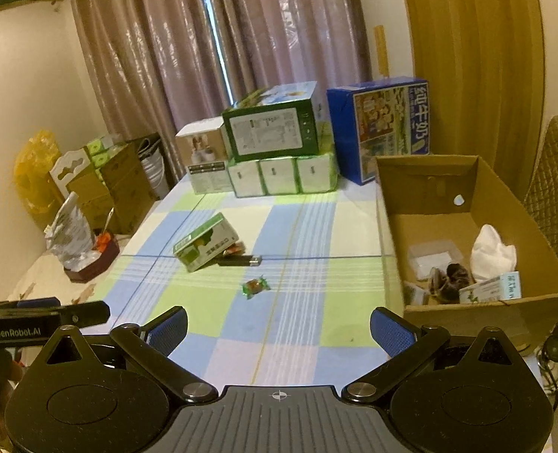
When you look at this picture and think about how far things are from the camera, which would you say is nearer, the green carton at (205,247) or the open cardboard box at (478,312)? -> The open cardboard box
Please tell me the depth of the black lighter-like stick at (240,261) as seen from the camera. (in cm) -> 51.0 cm
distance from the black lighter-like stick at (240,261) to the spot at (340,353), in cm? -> 25.5 cm
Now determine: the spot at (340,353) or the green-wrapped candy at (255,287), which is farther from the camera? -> The green-wrapped candy at (255,287)
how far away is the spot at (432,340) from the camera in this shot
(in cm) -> 7.3 cm
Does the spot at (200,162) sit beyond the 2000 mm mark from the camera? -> No
